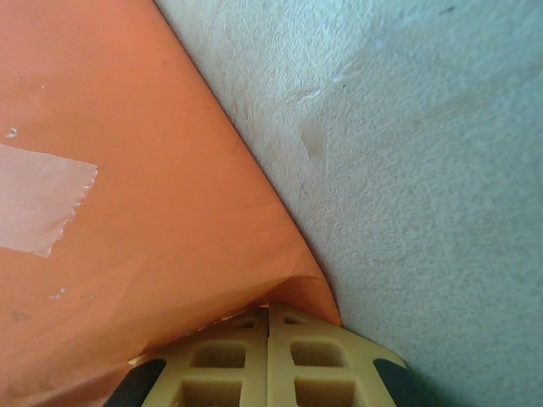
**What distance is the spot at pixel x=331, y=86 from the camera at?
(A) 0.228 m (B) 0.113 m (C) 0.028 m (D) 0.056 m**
(D) 0.056 m

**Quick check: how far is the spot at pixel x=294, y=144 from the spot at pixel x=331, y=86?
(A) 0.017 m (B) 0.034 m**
(A) 0.017 m

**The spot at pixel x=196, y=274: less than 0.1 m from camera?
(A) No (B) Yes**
(B) Yes

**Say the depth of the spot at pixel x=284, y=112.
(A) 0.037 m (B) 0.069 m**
(B) 0.069 m

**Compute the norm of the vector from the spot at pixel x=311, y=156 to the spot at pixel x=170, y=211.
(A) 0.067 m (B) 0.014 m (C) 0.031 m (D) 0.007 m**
(C) 0.031 m

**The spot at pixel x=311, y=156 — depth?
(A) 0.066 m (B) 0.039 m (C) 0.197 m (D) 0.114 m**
(A) 0.066 m

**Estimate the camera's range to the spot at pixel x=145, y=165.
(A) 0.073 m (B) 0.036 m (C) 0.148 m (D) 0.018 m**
(A) 0.073 m

